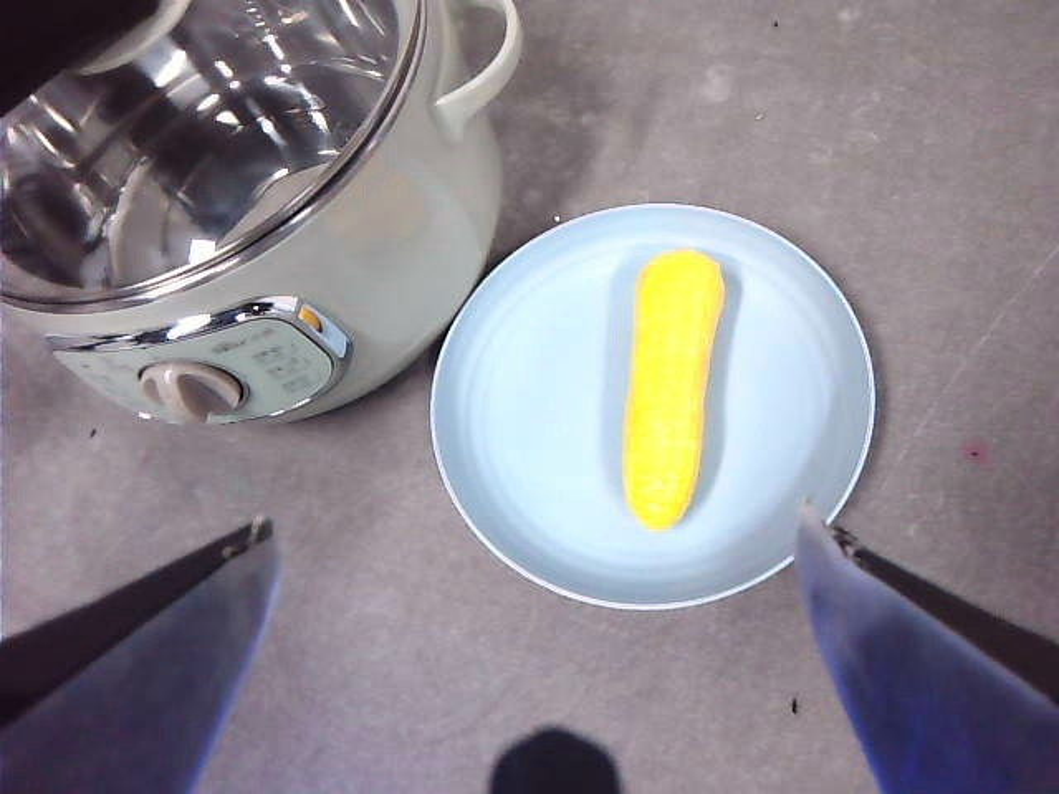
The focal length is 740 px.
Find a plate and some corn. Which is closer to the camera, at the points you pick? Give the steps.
Plate: pixel (530, 416), depth ≈ 36.9 cm
Corn: pixel (674, 386), depth ≈ 32.3 cm
Compare the depths: 32.3 < 36.9
Closer: corn
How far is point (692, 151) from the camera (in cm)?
42.0
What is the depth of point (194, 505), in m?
0.391
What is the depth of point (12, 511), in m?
0.412
